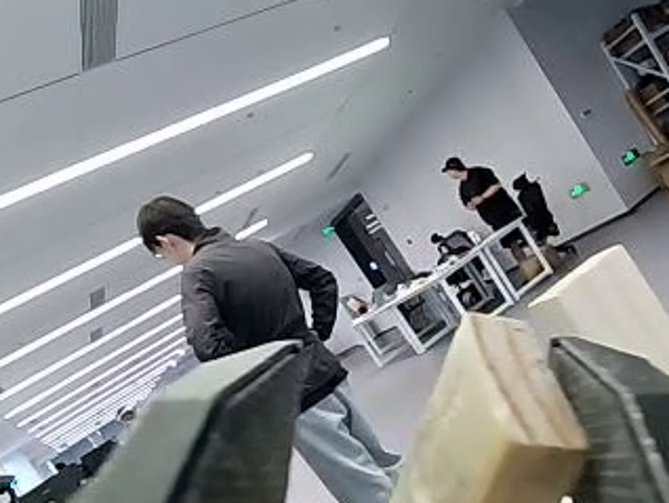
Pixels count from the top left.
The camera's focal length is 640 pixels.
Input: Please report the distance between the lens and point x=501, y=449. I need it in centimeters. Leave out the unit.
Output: 7.5
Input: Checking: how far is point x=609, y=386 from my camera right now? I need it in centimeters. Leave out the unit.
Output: 7.2
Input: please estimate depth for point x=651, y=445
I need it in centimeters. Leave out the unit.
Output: 6.1
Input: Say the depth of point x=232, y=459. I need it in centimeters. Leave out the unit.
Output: 7.2
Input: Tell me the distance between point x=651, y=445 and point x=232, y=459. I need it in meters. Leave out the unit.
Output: 0.046
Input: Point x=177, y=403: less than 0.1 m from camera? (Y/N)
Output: Y.
